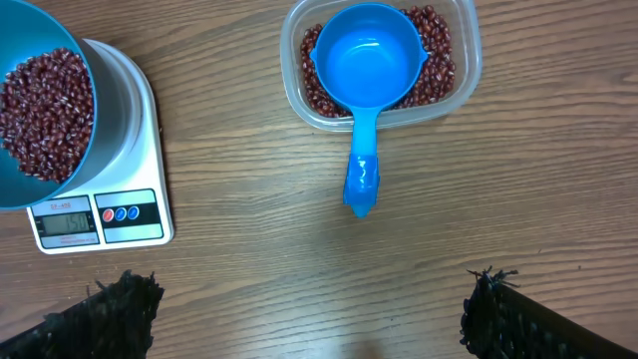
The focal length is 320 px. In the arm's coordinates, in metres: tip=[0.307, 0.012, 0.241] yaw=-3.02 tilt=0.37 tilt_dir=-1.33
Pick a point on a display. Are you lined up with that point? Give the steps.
Display: at (65, 223)
Where the gripper would land: (327, 197)
Offset right in the picture: about -0.283 m
Offset up in the picture: about -0.031 m
Picture right, in the arm's axes = (cos(yaw), sin(yaw)) = (cos(-3.02), sin(-3.02)) = (-0.993, -0.121)
Picture up, in the arm's axes = (-sin(yaw), cos(yaw)) = (0.121, -0.993)
Move = offset right * picture right + offset up * picture up = -0.283 * (-0.993, -0.121) + (-0.031) * (0.121, -0.993) = (0.277, 0.065) m
Target = tip + move = (0.307, 0.012) + (0.277, 0.065) = (0.584, 0.077) m
Distance to move = sqrt(0.277^2 + 0.065^2) = 0.285 m
Lined up (within 0.02 m)? 0.285 >= 0.02, so no
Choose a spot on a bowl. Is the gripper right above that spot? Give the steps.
Bowl: at (462, 23)
Where the gripper would land: (327, 197)
Offset right in the picture: about 0.109 m
Offset up in the picture: about 0.153 m
Picture right, in the arm's axes = (cos(yaw), sin(yaw)) = (cos(-3.02), sin(-3.02)) = (-0.993, -0.121)
Picture up, in the arm's axes = (-sin(yaw), cos(yaw)) = (0.121, -0.993)
Move = offset right * picture right + offset up * picture up = 0.109 * (-0.993, -0.121) + 0.153 * (0.121, -0.993) = (-0.090, -0.165) m
Target = tip + move = (0.307, 0.012) + (-0.090, -0.165) = (0.217, -0.153) m
Distance to move = sqrt((-0.090)^2 + (-0.165)^2) = 0.188 m
Lined up (within 0.02 m)? 0.188 >= 0.02, so no
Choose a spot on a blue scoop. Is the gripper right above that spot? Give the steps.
Blue scoop: at (369, 56)
Where the gripper would land: (327, 197)
Offset right in the picture: about 0.038 m
Offset up in the picture: about 0.136 m
Picture right, in the arm's axes = (cos(yaw), sin(yaw)) = (cos(-3.02), sin(-3.02)) = (-0.993, -0.121)
Picture up, in the arm's axes = (-sin(yaw), cos(yaw)) = (0.121, -0.993)
Move = offset right * picture right + offset up * picture up = 0.038 * (-0.993, -0.121) + 0.136 * (0.121, -0.993) = (-0.021, -0.140) m
Target = tip + move = (0.307, 0.012) + (-0.021, -0.140) = (0.286, -0.128) m
Distance to move = sqrt((-0.021)^2 + (-0.140)^2) = 0.142 m
Lined up (within 0.02 m)? 0.142 >= 0.02, so no
